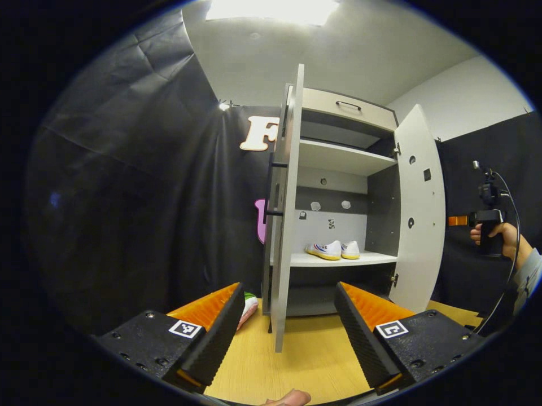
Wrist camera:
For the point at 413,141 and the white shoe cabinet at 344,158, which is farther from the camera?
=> the white shoe cabinet at 344,158
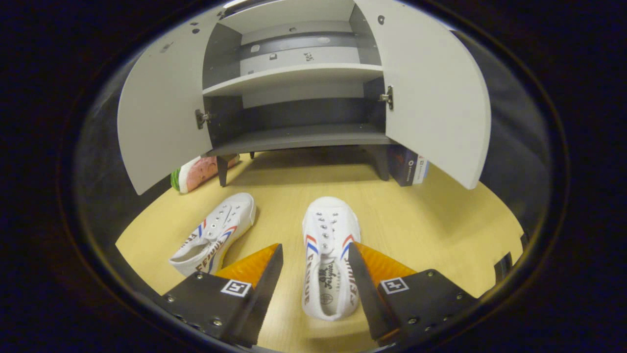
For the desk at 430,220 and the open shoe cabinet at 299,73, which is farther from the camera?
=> the open shoe cabinet
